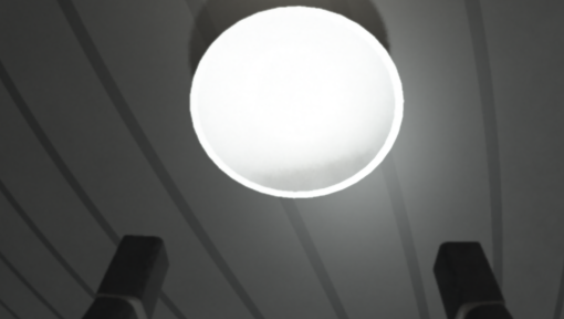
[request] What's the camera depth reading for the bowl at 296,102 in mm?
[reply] 201mm
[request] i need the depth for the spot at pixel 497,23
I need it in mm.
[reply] 175mm
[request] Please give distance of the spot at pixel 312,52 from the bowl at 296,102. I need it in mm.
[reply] 26mm
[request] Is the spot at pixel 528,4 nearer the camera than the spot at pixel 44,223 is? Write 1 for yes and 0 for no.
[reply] 1
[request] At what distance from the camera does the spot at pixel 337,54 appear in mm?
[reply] 185mm
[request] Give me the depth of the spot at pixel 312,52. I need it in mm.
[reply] 186mm
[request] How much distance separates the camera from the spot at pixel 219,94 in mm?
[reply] 191mm
